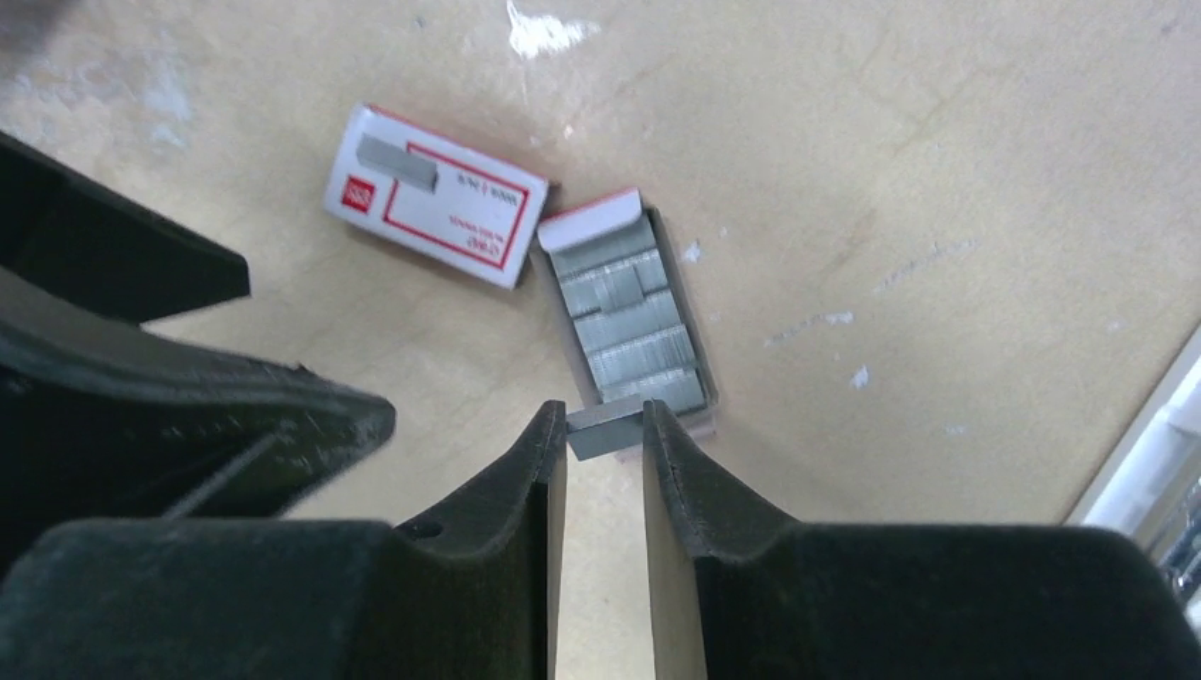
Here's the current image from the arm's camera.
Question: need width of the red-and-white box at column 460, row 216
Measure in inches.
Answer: 1.4

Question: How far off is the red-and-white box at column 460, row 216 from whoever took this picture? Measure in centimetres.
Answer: 19.6

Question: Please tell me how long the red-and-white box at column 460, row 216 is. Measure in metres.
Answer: 0.068

